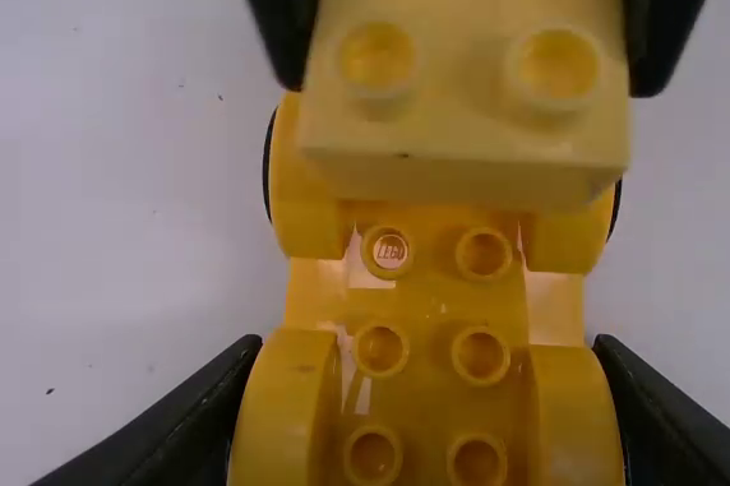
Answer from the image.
Is 4.4 inches more than the distance from the fingertips to the pale yellow block at (465, 66)? (Y/N) -> Y
